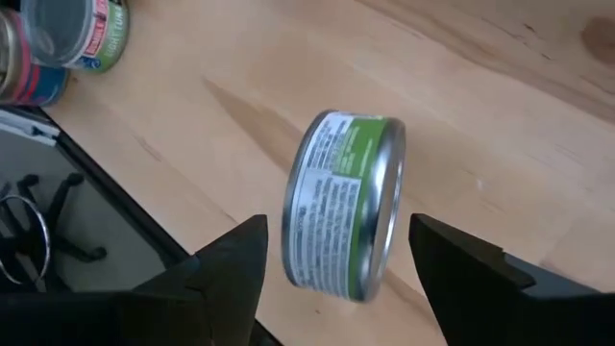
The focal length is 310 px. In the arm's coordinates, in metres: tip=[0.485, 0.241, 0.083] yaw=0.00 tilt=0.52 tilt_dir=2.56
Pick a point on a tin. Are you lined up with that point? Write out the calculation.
Tin: pixel (344, 179)
Spot straight below the gripper: (342, 226)
Gap right in the image ≈ 0.000 m
Gap up in the image ≈ 0.017 m
Image right, in the arm's axes = (cos(yaw), sin(yaw)) = (cos(0.00), sin(0.00)) = (1.000, 0.000)
Image up, in the arm's axes = (-sin(yaw), cos(yaw)) = (0.000, 1.000)
Move = gap right * image right + gap up * image up = 0.000 * (1.000, 0.000) + 0.017 * (0.000, 1.000) = (0.000, 0.017) m
Goal = tip + move = (0.485, 0.241) + (0.000, 0.017) = (0.485, 0.258) m
Distance to move = sqrt(0.000^2 + 0.017^2) = 0.017 m
Lined up (within 0.02 m)? 0.017 < 0.02, so yes
